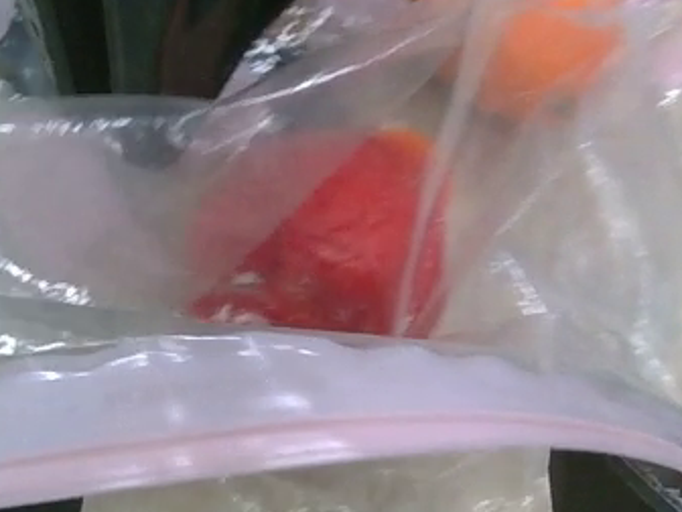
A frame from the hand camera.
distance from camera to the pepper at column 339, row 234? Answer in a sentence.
I'd say 20.0cm.
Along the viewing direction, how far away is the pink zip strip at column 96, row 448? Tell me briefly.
Estimated at 8.9cm.
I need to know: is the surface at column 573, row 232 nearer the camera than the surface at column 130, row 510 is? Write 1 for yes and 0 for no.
0
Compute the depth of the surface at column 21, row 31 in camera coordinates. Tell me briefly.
Approximately 19.3cm.
